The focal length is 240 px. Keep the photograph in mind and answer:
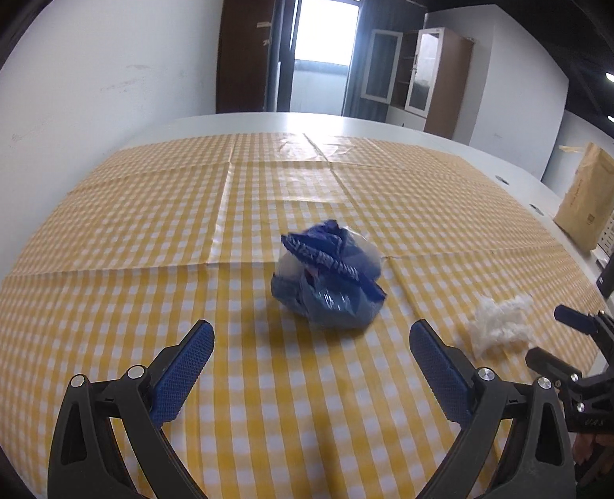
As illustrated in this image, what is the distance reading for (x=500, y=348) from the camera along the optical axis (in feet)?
0.562

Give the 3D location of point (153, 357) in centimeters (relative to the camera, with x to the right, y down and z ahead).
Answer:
(-11.8, 8.1, 14.5)

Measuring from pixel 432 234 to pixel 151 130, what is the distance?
94.0 centimetres

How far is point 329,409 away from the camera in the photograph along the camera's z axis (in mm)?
137

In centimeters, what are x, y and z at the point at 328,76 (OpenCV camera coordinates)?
(29.2, -244.8, 280.2)

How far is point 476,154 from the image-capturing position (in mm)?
922

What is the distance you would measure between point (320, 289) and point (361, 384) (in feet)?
0.250

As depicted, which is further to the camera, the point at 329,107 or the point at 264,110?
the point at 329,107

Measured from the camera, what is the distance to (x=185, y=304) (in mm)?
187

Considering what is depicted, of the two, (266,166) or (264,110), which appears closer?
(266,166)

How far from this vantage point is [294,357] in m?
0.165

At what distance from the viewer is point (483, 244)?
30.8 centimetres

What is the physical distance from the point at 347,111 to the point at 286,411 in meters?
3.457

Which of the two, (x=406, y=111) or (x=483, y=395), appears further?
(x=406, y=111)

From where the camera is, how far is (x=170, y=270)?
213 mm

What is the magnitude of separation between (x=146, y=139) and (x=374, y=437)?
33.94 inches

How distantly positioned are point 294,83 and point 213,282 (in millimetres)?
3523

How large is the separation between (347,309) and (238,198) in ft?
0.773

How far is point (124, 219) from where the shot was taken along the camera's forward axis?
272 millimetres

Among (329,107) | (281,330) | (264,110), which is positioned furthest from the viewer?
(329,107)

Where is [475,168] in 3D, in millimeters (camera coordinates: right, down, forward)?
(601, -295, 684)

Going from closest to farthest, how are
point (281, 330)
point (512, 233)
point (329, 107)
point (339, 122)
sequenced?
point (281, 330) → point (512, 233) → point (339, 122) → point (329, 107)

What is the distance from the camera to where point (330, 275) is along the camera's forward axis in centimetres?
15.7
